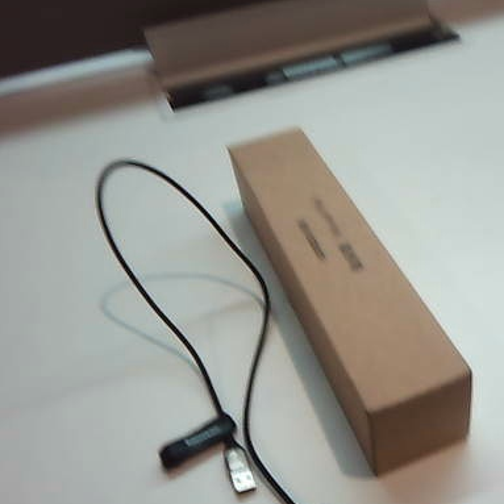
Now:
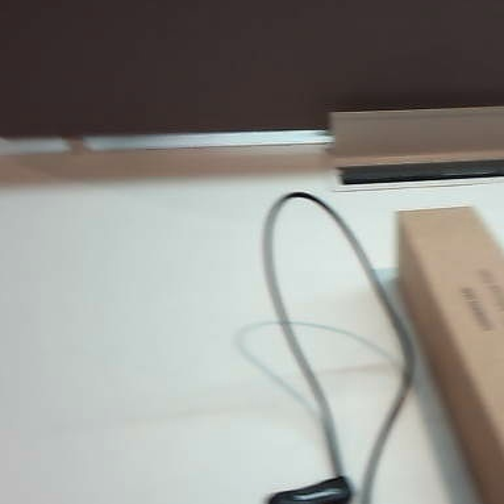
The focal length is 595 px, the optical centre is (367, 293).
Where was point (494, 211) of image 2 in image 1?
[324, 118]
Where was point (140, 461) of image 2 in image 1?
[39, 445]
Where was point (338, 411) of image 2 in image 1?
[211, 354]
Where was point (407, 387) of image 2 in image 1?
[267, 319]
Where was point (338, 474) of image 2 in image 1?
[221, 414]
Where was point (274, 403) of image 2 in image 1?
[151, 361]
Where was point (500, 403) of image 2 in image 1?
[336, 329]
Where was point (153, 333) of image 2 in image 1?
[16, 319]
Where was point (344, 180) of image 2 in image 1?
[174, 106]
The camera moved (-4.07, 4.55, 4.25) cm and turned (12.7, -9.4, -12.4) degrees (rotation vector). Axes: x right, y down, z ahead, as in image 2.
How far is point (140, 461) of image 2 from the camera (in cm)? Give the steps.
Match in image 1: (39, 445)
Lens distortion: small
Corrected for the turn = (39, 445) rotated by (-12.7, 9.4, 12.4) degrees = (101, 511)
Parallax in y = 511 − 461 = 50 px
Pixels from centre = 511 − 293 = 218 px
Depth = (focal length × move down − pixels from centre × move ahead) ÷ parallax = (595 × 4.55 − 218 × 4.25) ÷ 50 = (2707.25 − 926.5) ÷ 50 = 1780.75 ÷ 50 = 35.6 cm
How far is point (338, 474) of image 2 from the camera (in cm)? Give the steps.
Match in image 1: (221, 414)
Lens distortion: small
Corrected for the turn = (221, 414) rotated by (-12.7, 9.4, 12.4) degrees = (277, 527)
Parallax in x = 277 − 338 = -61 px
Pixels from centre = 277 − 367 = -90 px
Depth = (focal length × move right − pixels from centre × move ahead) ÷ parallax = (595 × (-4.07) − (-90) × 4.25) ÷ (-61) = (-2421.65 − (-382.5)) ÷ (-61) = -2039.15 ÷ (-61) = 33.4 cm
